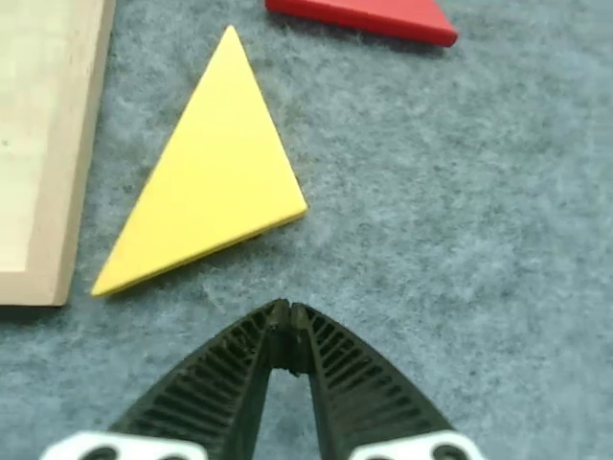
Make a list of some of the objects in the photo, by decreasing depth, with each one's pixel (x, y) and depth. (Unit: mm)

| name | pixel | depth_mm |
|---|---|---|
| wooden tray | [54, 53] | 145 |
| yellow triangle block | [224, 176] | 135 |

